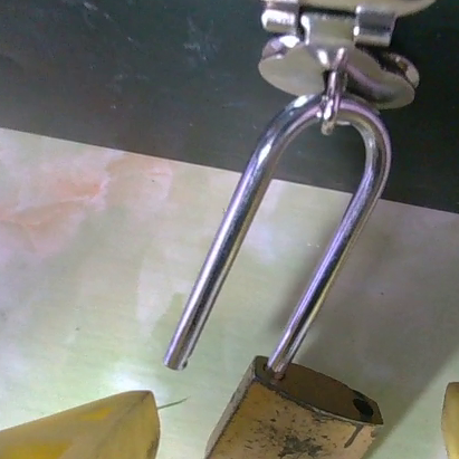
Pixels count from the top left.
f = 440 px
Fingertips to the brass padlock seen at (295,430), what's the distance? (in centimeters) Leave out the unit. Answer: 0.6
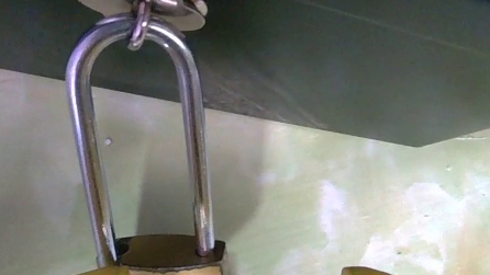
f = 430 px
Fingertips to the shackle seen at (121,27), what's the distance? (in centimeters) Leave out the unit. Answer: 5.5
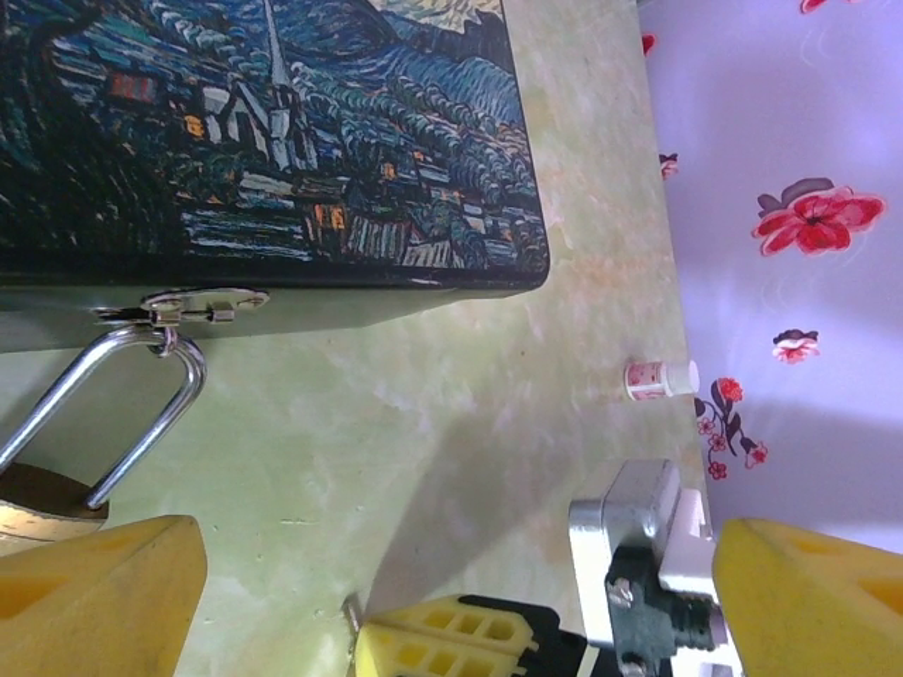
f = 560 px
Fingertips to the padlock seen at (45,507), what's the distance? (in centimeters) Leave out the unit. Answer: 9.1
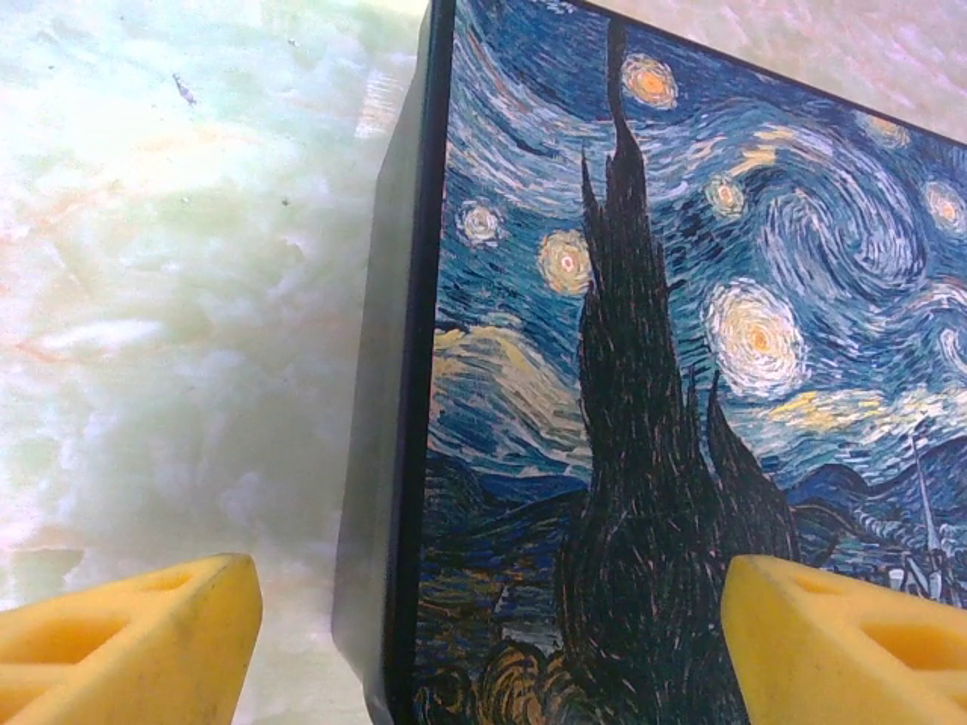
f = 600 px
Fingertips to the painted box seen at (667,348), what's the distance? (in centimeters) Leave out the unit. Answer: 6.6
